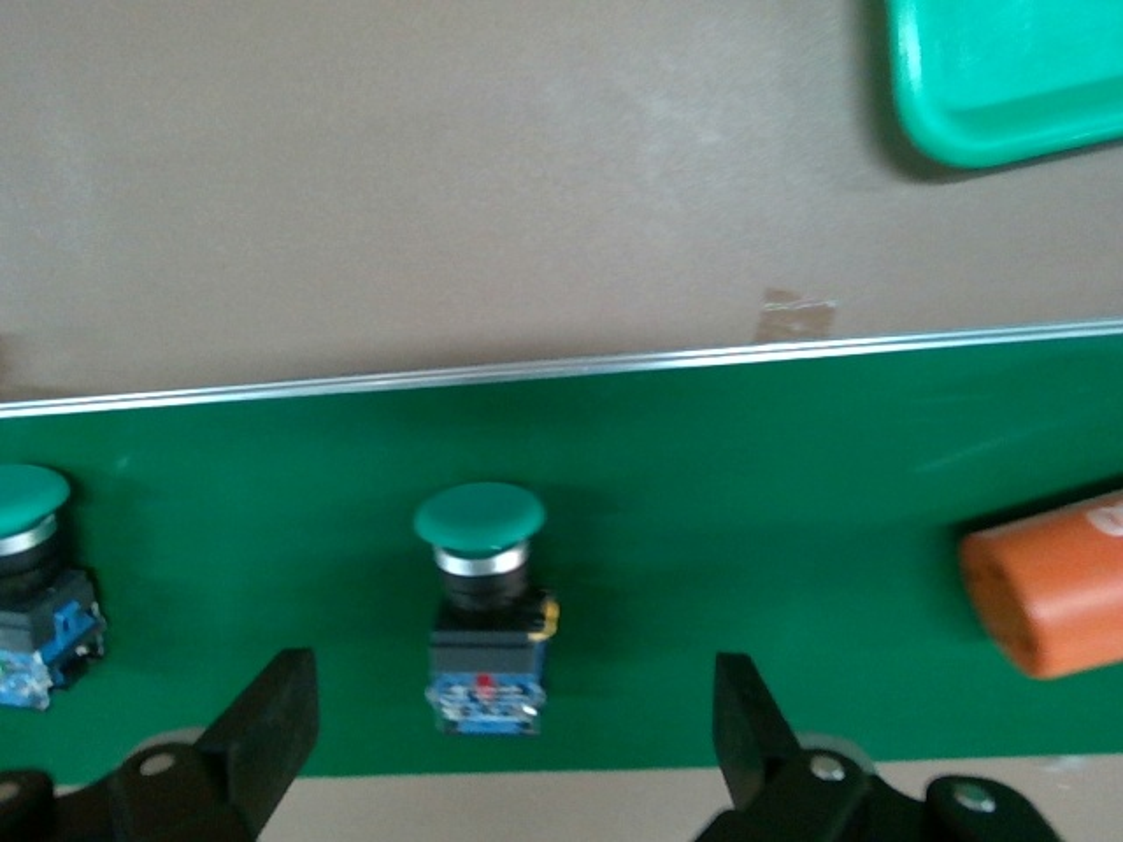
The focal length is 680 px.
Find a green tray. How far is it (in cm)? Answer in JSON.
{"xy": [1001, 79], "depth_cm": 24.6}
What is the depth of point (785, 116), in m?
0.255
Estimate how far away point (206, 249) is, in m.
0.279
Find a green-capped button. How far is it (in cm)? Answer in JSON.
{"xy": [478, 518], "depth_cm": 21.0}
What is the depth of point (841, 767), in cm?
10.3
